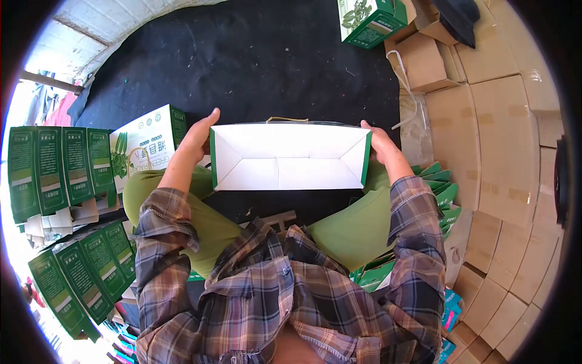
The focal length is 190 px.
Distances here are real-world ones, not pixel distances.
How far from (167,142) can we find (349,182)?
0.580 m

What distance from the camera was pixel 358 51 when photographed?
60.2cm

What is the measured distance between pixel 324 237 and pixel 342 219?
0.202 feet

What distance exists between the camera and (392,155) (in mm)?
332

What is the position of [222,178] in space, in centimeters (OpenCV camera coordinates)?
(-13.6, -0.6, 38.5)

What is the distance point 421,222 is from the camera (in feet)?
0.770

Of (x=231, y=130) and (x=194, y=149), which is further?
(x=231, y=130)

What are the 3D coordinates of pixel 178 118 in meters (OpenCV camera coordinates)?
(-0.395, -0.230, 0.577)

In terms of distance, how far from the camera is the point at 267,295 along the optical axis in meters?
0.220

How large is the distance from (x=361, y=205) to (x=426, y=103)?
31.88 inches

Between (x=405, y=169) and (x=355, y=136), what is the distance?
13.1 cm

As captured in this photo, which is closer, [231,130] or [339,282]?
[339,282]

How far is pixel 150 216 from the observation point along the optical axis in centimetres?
22.8

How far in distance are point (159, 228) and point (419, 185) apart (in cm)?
44.4

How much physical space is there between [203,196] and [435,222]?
0.653m

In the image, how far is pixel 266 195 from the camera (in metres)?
0.738

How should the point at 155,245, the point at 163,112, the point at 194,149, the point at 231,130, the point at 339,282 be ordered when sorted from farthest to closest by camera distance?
1. the point at 163,112
2. the point at 231,130
3. the point at 194,149
4. the point at 339,282
5. the point at 155,245

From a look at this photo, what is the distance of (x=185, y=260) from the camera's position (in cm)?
25.7

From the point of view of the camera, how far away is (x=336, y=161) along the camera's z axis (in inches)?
15.71

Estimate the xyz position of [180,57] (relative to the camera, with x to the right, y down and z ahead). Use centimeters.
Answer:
(-46.9, -55.1, 59.5)

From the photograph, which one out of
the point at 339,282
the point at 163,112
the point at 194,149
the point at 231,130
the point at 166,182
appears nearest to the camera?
the point at 339,282

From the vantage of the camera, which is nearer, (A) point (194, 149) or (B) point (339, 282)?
(B) point (339, 282)

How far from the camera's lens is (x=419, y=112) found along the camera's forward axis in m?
0.715
